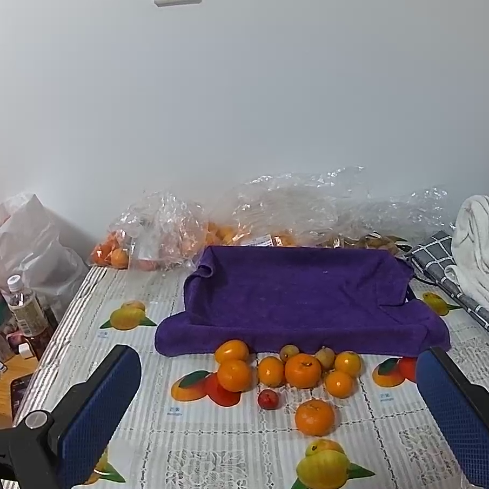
Input: Is the width of the orange at pixel (303,372) smaller than 0.06 m? Return JSON.
Output: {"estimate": true}
Input: Answer down or up: on screen, which way is the purple fleece cloth at pixel (309,299) from the small red fruit at pixel (267,399)? Return JSON.
Output: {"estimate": "up"}
Input: The purple fleece cloth at pixel (309,299) doesn't move, so does the small red fruit at pixel (267,399) have to travel farther from the camera or closer to the camera to get to it? Return JSON.
Output: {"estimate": "farther"}
Input: How must the orange at pixel (303,372) translate in the camera frame (left/right, up/down, forward/back) to arrive where the small red fruit at pixel (267,399) is? [metres] Count right and up and forward as positive. Return JSON.
Output: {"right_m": -0.040, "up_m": -0.024, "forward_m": -0.020}
